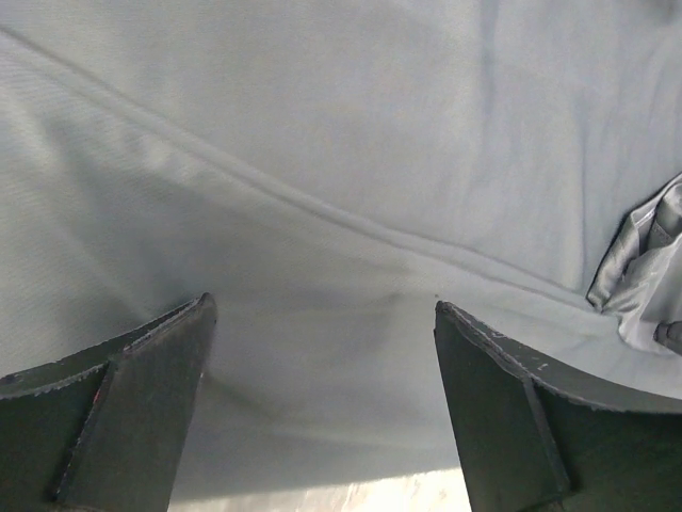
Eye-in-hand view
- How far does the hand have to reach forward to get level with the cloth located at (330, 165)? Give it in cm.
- 5.7 centimetres
